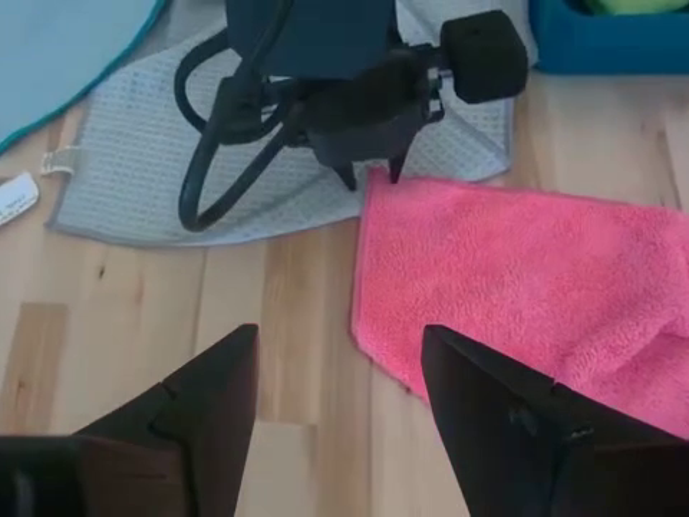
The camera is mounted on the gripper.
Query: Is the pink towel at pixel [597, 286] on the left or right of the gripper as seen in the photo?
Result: right
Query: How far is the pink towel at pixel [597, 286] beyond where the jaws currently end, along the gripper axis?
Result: around 197 millimetres
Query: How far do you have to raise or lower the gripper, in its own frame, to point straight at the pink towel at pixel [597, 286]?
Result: down by 72 millimetres
